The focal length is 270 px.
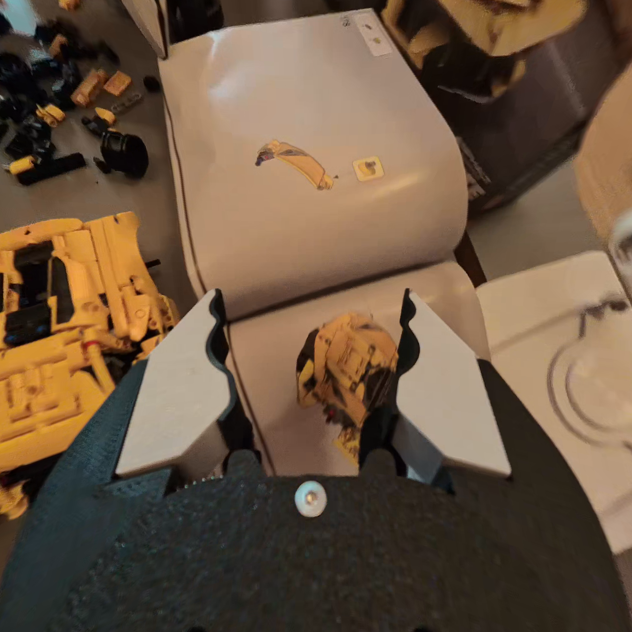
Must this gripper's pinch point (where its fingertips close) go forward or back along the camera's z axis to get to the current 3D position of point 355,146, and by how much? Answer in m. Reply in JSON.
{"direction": "forward", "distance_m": 0.019}

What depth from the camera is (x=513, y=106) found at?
0.18m

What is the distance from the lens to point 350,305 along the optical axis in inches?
7.65

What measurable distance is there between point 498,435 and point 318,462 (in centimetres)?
16.9

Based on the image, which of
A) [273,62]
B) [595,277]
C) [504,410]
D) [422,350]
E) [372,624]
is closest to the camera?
[372,624]

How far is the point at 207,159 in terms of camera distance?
172 mm

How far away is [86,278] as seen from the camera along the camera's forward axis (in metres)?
0.17

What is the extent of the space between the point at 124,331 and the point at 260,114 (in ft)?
0.56

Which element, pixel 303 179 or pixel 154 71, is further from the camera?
pixel 154 71

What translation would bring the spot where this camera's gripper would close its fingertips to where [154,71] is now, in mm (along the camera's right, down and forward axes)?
(-161, -229, 113)

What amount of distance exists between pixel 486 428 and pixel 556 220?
30.0 centimetres

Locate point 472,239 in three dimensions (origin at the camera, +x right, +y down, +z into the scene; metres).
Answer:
(0.149, -0.072, 0.252)

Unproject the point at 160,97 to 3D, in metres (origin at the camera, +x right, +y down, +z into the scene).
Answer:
(-0.153, -0.214, 0.261)

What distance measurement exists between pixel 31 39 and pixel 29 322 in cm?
32.2

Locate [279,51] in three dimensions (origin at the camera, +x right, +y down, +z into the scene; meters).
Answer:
(-0.027, -0.197, 0.198)

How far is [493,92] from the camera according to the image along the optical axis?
0.608 feet

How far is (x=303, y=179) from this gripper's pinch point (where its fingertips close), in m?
0.07

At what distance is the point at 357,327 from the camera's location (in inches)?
7.44

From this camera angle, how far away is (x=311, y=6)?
0.29m

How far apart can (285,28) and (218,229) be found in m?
0.18

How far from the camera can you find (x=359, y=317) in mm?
191

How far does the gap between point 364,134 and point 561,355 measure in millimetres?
241

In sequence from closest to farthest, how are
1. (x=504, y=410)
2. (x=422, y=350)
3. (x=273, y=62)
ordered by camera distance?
(x=504, y=410) < (x=422, y=350) < (x=273, y=62)

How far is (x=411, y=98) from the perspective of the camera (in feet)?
0.60

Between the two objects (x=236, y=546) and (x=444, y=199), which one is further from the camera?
(x=444, y=199)

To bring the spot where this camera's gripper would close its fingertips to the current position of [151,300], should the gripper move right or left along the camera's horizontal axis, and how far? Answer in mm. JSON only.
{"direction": "left", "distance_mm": 114}

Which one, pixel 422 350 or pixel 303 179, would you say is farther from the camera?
pixel 303 179
